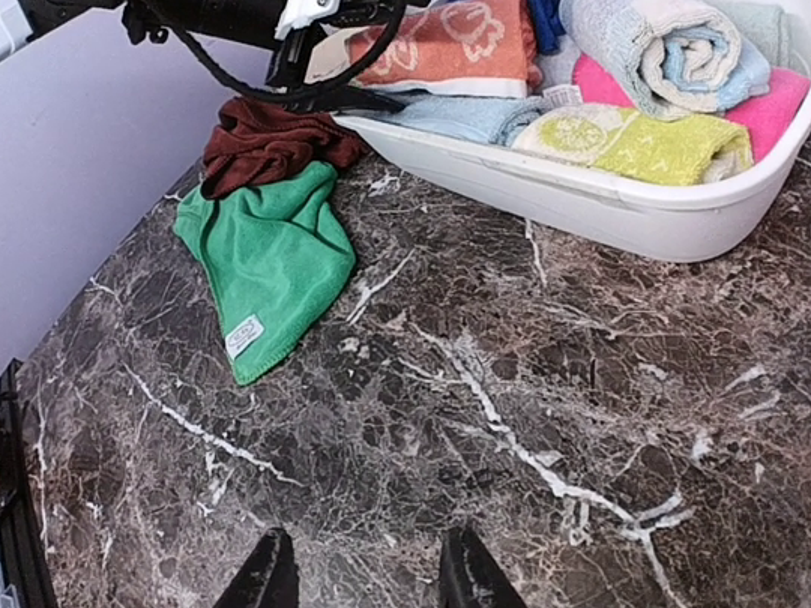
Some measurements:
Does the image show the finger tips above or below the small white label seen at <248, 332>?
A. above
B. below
B
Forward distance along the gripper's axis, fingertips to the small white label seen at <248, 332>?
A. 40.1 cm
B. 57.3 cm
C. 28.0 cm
C
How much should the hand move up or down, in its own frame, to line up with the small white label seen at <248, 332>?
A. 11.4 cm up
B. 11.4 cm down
B
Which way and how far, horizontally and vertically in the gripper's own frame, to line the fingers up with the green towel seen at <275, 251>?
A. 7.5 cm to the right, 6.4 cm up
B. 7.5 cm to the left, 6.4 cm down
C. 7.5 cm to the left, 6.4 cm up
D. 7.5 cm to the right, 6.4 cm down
B
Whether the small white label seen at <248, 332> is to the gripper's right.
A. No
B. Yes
A
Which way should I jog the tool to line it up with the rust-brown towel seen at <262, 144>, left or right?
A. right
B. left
B
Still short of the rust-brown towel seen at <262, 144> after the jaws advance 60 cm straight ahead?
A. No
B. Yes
A
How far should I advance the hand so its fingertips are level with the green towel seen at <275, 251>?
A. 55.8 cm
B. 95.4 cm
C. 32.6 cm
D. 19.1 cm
C
